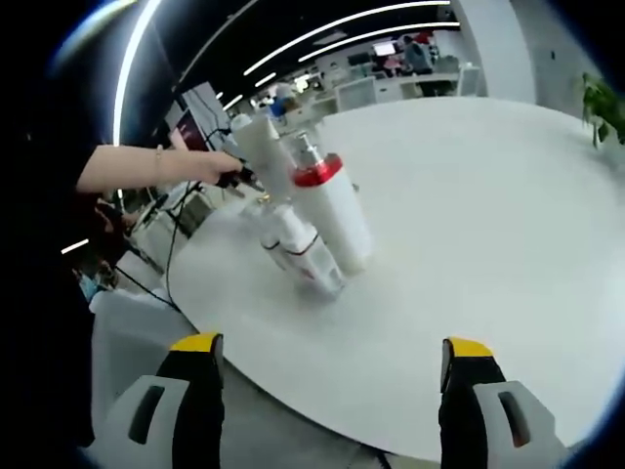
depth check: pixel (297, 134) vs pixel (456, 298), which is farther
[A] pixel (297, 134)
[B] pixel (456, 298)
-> B
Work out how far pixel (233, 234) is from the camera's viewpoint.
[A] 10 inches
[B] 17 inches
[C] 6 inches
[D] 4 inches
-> B
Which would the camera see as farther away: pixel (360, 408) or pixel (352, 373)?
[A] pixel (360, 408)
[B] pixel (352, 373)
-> B
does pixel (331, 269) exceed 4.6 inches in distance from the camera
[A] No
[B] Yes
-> B
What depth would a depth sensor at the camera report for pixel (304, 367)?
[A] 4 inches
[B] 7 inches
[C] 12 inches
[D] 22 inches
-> B
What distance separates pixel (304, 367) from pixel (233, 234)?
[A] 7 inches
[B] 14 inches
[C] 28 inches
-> B
